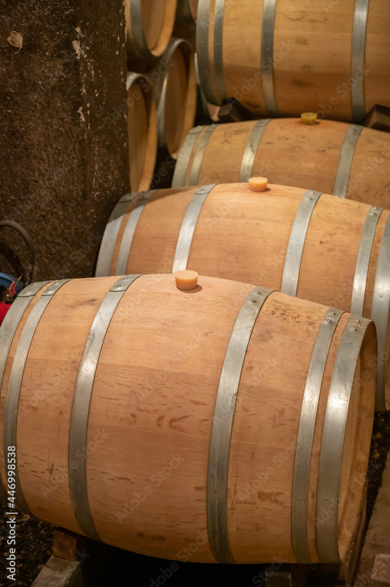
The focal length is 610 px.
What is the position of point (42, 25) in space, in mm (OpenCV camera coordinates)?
(-605, -1064, 2419)

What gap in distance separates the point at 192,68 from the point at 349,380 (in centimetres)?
390

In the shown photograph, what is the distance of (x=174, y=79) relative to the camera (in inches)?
189

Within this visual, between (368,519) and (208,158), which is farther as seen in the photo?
(208,158)

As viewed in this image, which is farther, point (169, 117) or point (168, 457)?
point (169, 117)

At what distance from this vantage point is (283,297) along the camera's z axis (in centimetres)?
213

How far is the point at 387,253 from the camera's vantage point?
247 cm

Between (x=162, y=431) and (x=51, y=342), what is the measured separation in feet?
1.59

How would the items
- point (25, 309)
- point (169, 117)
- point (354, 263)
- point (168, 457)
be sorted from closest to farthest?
1. point (168, 457)
2. point (25, 309)
3. point (354, 263)
4. point (169, 117)

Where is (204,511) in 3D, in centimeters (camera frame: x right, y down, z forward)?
(3, 65, 181)

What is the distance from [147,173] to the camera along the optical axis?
4479 mm

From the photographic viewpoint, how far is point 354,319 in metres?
1.99

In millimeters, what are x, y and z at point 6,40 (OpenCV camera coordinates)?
(-762, -1022, 2460)

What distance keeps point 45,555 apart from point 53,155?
1.70 m

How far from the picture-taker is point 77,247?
110 inches

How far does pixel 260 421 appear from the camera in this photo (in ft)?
5.79

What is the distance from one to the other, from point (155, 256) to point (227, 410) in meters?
1.05

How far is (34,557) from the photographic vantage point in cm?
254

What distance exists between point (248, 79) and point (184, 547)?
292 cm

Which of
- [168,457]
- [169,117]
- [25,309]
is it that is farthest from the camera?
[169,117]

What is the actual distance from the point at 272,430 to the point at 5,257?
171 centimetres

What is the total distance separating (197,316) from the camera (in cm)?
195

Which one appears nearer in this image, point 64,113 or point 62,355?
point 62,355
